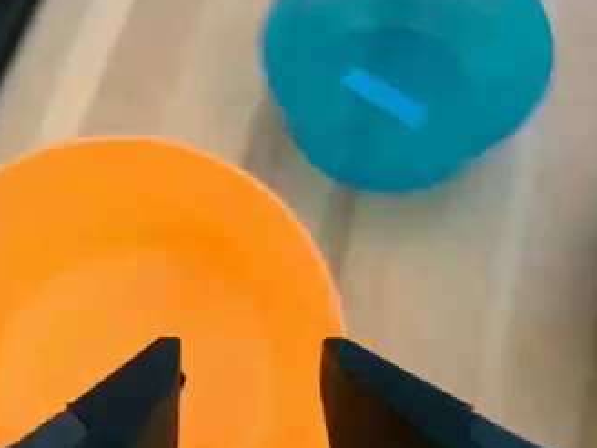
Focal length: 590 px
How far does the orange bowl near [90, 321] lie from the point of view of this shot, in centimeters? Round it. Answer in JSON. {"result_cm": 25}
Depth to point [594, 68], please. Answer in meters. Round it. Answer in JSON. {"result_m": 0.31}
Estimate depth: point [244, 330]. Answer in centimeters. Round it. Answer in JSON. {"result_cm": 25}
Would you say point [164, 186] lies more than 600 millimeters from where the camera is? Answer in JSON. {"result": false}
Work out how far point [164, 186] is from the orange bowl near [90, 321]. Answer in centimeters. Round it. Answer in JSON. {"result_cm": 7}
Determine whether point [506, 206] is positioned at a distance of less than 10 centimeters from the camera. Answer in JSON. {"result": false}
